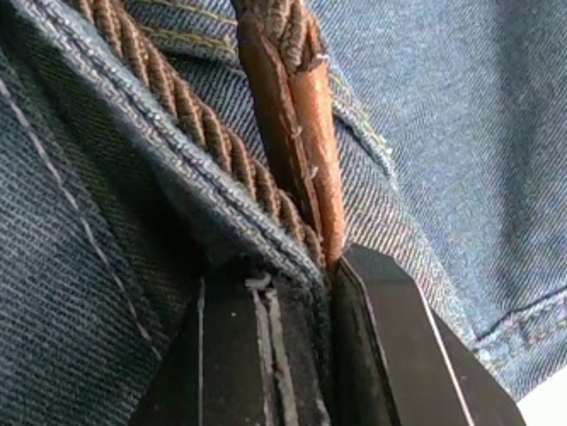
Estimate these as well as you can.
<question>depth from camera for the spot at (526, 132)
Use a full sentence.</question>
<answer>The range from the camera to the spot at (526, 132) is 218mm.</answer>
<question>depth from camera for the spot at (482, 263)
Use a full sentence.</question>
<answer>The range from the camera to the spot at (482, 263) is 197mm.</answer>
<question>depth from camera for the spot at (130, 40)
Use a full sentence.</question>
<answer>The range from the camera to the spot at (130, 40) is 81mm.</answer>
